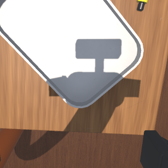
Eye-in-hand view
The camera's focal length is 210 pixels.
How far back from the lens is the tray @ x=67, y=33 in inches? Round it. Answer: 16 inches
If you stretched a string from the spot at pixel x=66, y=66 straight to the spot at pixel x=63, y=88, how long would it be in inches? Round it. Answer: 2 inches
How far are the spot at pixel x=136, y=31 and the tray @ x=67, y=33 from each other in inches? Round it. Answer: 5 inches
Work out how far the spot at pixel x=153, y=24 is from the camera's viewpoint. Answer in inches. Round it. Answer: 16 inches
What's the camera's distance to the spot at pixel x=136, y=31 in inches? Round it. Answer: 16 inches
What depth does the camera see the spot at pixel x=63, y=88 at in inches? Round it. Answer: 17 inches
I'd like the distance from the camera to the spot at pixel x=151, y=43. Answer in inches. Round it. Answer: 17 inches
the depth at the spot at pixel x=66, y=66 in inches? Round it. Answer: 17 inches
